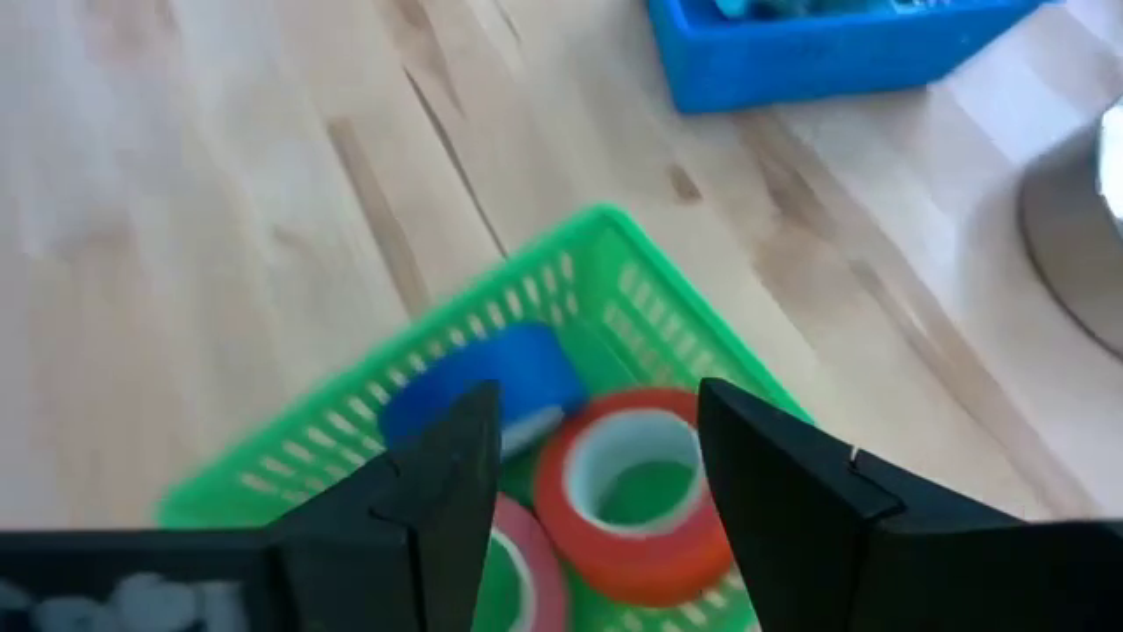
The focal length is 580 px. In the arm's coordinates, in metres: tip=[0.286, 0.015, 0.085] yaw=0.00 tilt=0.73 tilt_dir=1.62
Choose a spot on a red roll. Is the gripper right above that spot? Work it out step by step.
Red roll: at (641, 478)
Going straight down, the gripper lands at: (603, 460)
Gap right in the picture ~ 0.013 m
Gap up in the picture ~ -0.003 m
Picture right, in the arm's axes = (cos(yaw), sin(yaw)) = (cos(0.00), sin(0.00)) = (1.000, 0.000)
Picture up, in the arm's axes = (-sin(yaw), cos(yaw)) = (0.000, 1.000)
Move = gap right * picture right + gap up * picture up = 0.013 * (1.000, 0.000) + (-0.003) * (0.000, 1.000) = (0.013, -0.003) m
New position = tip + move = (0.286, 0.015) + (0.013, -0.003) = (0.299, 0.012) m
Length of the move = sqrt(0.013**2 + (-0.003)**2) = 0.013 m
Lined up (within 0.02 m)? 0.013 < 0.02, so yes
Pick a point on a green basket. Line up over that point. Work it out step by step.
Green basket: at (579, 280)
Going straight down, the gripper lands at: (603, 460)
Gap right in the picture ~ -0.007 m
Gap up in the picture ~ 0.058 m
Picture right, in the arm's axes = (cos(yaw), sin(yaw)) = (cos(0.00), sin(0.00)) = (1.000, 0.000)
Picture up, in the arm's axes = (-sin(yaw), cos(yaw)) = (0.000, 1.000)
Move = gap right * picture right + gap up * picture up = -0.007 * (1.000, 0.000) + 0.058 * (0.000, 1.000) = (-0.007, 0.058) m
New position = tip + move = (0.286, 0.015) + (-0.007, 0.058) = (0.279, 0.073) m
Length of the move = sqrt((-0.007)**2 + 0.058**2) = 0.058 m
Lined up before moving (within 0.02 m)? 0.058 >= 0.02, so no
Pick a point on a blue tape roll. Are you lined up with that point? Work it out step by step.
Blue tape roll: at (522, 366)
Going straight down, the gripper lands at: (603, 460)
Gap right in the picture ~ -0.022 m
Gap up in the picture ~ 0.022 m
Picture right, in the arm's axes = (cos(yaw), sin(yaw)) = (cos(0.00), sin(0.00)) = (1.000, 0.000)
Picture up, in the arm's axes = (-sin(yaw), cos(yaw)) = (0.000, 1.000)
Move = gap right * picture right + gap up * picture up = -0.022 * (1.000, 0.000) + 0.022 * (0.000, 1.000) = (-0.022, 0.022) m
New position = tip + move = (0.286, 0.015) + (-0.022, 0.022) = (0.264, 0.037) m
Length of the move = sqrt((-0.022)**2 + 0.022**2) = 0.031 m
Lined up (within 0.02 m)? 0.031 >= 0.02, so no
